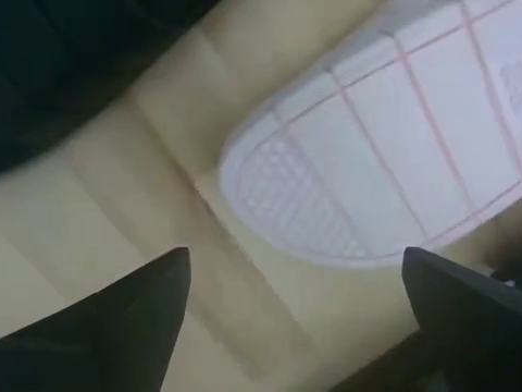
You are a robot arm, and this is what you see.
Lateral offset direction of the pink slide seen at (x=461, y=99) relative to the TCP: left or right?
My answer: right.
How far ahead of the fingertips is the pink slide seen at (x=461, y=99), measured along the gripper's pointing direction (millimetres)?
Approx. 45 mm.
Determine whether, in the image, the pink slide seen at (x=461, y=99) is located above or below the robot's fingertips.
In the image, the pink slide seen at (x=461, y=99) is above the robot's fingertips.
